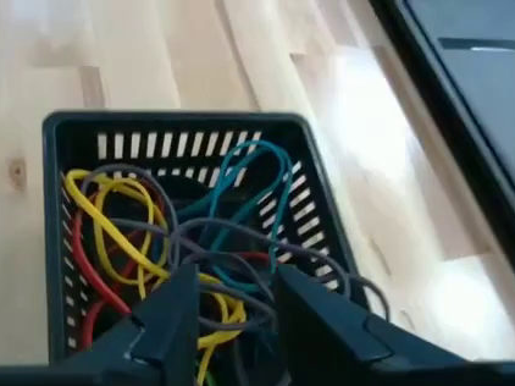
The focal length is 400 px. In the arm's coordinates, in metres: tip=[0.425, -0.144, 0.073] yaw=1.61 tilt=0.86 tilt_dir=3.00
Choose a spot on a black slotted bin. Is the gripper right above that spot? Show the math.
Black slotted bin: at (176, 144)
Going straight down, the gripper lands at: (216, 317)
Gap right in the picture ≈ -0.017 m
Gap up in the picture ≈ 0.074 m
Picture right, in the arm's axes = (cos(yaw), sin(yaw)) = (cos(1.61), sin(1.61)) = (-0.039, 0.999)
Picture up, in the arm's axes = (-sin(yaw), cos(yaw)) = (-0.999, -0.039)
Move = gap right × picture right + gap up × picture up = -0.017 × (-0.039, 0.999) + 0.074 × (-0.999, -0.039) = (-0.073, -0.020) m
Target = tip + move = (0.425, -0.144) + (-0.073, -0.020) = (0.352, -0.164) m
Length of the move = √((-0.073)² + (-0.020)²) = 0.076 m
Lined up (within 0.02 m)? 0.076 ≥ 0.02, so no
